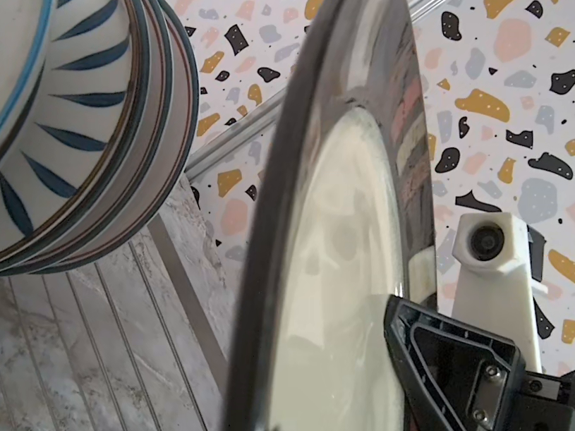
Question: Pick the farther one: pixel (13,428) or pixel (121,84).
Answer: pixel (13,428)

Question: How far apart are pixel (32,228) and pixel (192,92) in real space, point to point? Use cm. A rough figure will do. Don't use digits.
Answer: twelve centimetres

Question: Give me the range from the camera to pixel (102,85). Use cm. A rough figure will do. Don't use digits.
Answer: twenty-three centimetres

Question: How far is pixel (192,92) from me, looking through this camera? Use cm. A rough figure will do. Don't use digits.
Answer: twenty-eight centimetres

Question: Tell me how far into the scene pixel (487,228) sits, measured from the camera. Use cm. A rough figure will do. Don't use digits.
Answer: twenty-nine centimetres

